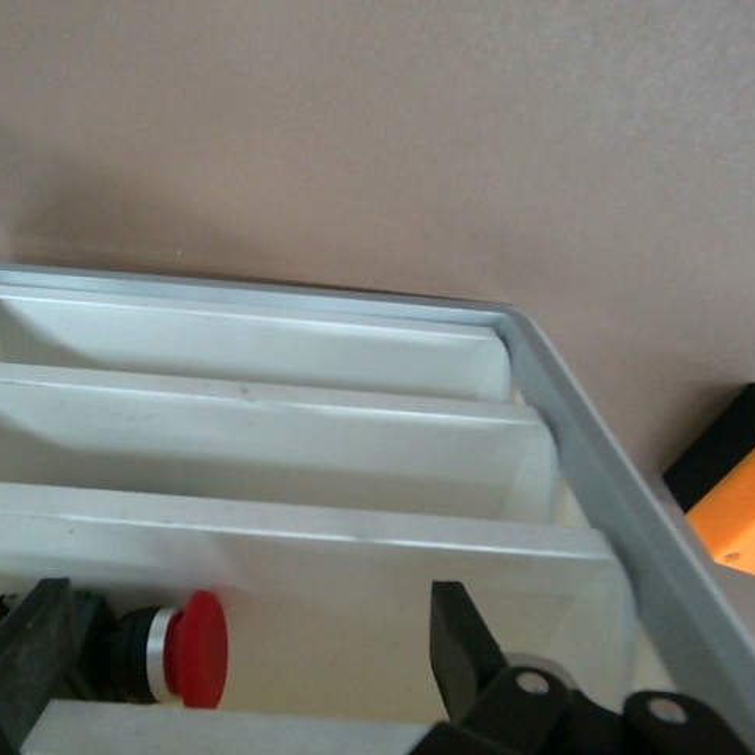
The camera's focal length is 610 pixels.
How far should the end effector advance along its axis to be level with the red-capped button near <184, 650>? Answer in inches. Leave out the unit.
0.8

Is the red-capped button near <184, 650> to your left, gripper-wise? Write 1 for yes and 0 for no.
1

